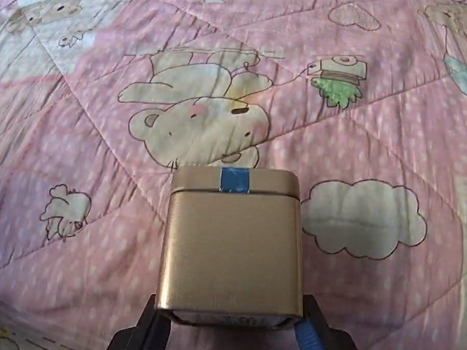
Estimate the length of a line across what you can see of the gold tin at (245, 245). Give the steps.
Physical size ≈ 4.6 cm
Edges: (163, 243), (302, 248)
Size in the image = √((302 - 163)² + (248 - 243)²) = 139 px
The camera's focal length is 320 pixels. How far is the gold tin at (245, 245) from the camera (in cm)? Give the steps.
Depth = focal length × physical size / size in the image = 320 × 4.6 / 139 = 10.6 cm
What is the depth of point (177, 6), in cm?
24.4
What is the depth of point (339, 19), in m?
0.22
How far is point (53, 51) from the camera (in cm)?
23.9
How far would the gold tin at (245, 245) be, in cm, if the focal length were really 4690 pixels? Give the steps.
Depth = focal length × physical size / size in the image = 4690 × 4.6 / 139 = 155.2 cm
